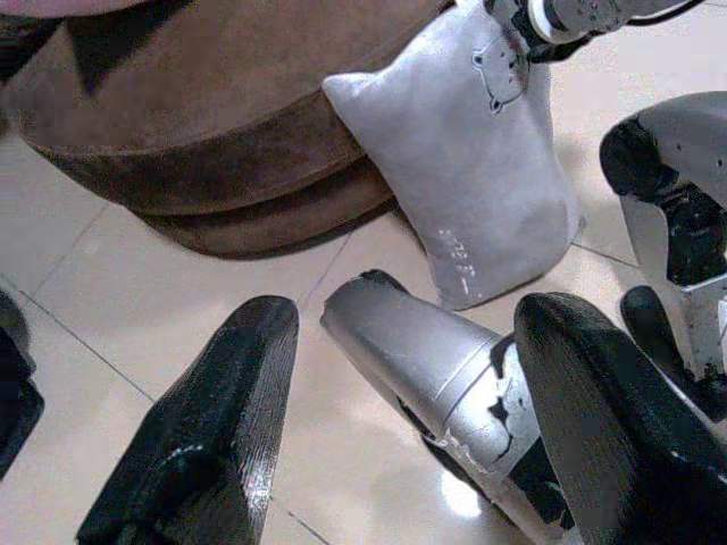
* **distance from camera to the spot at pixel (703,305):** 48.4 centimeters
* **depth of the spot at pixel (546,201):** 61.2 centimeters
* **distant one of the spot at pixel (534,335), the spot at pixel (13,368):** the spot at pixel (13,368)
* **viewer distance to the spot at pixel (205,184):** 60.7 centimeters
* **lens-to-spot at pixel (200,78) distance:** 51.7 centimeters
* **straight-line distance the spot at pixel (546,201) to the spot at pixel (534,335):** 56.6 centimeters
